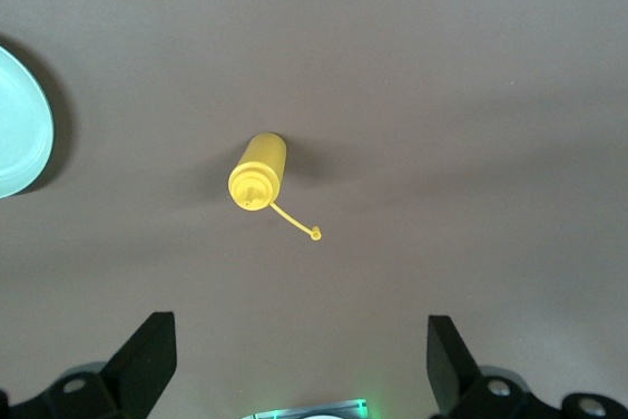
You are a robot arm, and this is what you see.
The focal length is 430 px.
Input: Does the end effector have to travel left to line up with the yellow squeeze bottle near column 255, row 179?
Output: Yes.
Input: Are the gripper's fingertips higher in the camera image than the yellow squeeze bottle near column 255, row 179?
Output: No.
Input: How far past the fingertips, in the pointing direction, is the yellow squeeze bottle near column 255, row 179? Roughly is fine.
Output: Roughly 225 millimetres ahead of the tips.
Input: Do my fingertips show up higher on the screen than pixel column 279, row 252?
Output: No.
